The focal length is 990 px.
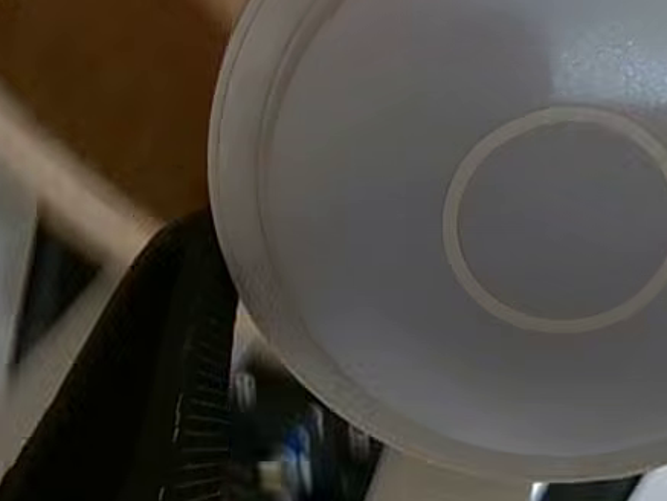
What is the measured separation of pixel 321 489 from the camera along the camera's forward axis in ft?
1.427

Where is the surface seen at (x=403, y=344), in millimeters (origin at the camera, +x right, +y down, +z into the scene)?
(8, 10, 109)

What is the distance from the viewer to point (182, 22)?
0.337 metres

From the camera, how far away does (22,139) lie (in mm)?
281

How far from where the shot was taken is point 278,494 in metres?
0.432

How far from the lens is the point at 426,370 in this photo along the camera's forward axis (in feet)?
0.360

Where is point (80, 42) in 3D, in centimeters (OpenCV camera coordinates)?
(-7.6, -6.3, 30.3)

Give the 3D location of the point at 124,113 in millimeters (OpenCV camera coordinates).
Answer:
(-63, -41, 304)

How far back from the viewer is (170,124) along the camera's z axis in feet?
1.032

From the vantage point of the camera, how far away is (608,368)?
4.19 inches

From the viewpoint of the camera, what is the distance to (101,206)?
0.944 ft

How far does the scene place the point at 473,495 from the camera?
286 millimetres
